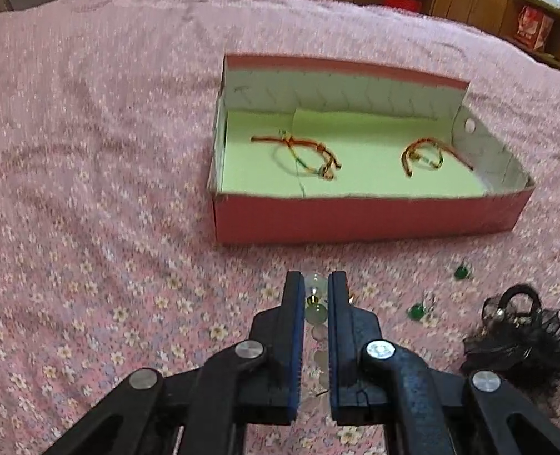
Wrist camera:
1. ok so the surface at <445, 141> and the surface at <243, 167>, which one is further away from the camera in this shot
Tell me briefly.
The more distant is the surface at <445, 141>.
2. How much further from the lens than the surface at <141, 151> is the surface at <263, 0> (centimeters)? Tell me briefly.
Roughly 69.5 centimetres.
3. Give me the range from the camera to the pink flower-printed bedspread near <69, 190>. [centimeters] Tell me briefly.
I'd estimate 26.1 centimetres.
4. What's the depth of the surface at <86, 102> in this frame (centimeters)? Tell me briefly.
Depth: 37.4 centimetres.
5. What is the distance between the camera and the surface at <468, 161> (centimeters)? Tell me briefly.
34.3 centimetres from the camera.
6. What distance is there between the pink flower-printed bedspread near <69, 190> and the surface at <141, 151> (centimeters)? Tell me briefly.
That's roughly 7.9 centimetres.
